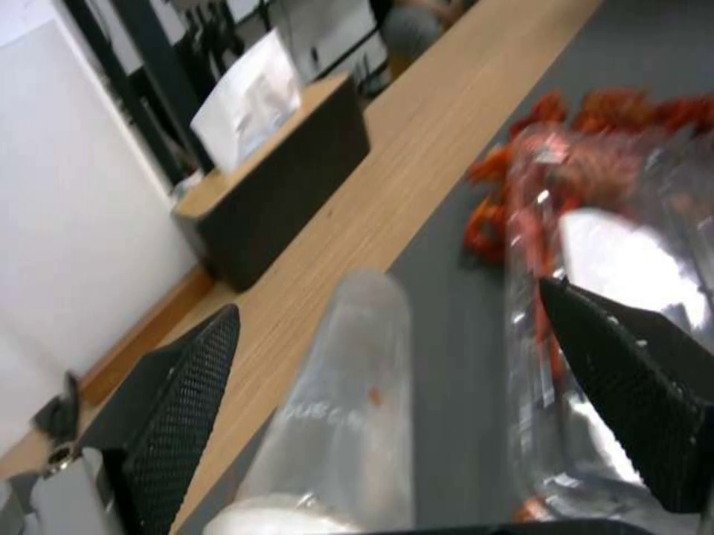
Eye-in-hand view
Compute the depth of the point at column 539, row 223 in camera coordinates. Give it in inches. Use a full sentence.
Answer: The camera is separated from the point at column 539, row 223 by 9.2 inches.
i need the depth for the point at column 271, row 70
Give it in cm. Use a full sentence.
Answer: Along the camera's viewing axis, the point at column 271, row 70 is 39.4 centimeters out.
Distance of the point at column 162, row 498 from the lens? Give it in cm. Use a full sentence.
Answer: From where the picture was taken, the point at column 162, row 498 is about 7.5 centimeters away.
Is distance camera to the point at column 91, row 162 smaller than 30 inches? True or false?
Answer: true
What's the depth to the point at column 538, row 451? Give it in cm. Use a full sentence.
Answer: From the lens, the point at column 538, row 451 is about 17.3 centimeters away.
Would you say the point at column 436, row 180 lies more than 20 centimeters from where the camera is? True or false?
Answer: true
